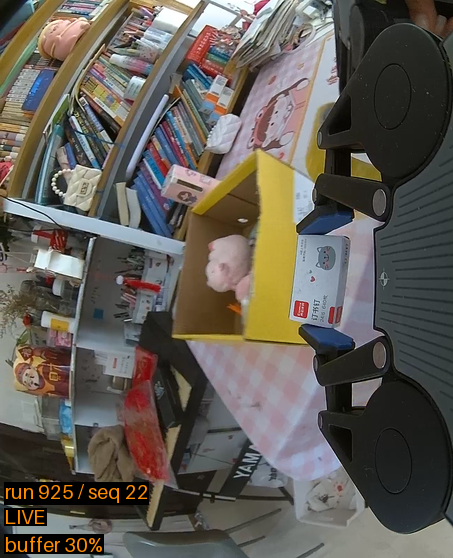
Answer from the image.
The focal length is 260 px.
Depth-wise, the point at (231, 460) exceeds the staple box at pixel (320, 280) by 104.9 cm.
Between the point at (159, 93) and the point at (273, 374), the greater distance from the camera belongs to the point at (159, 93).
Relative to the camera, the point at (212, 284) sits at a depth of 39.9 cm.
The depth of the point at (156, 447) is 61.5 cm.
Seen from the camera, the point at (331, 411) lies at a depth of 8.4 cm.
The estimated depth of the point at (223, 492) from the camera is 91.5 cm.
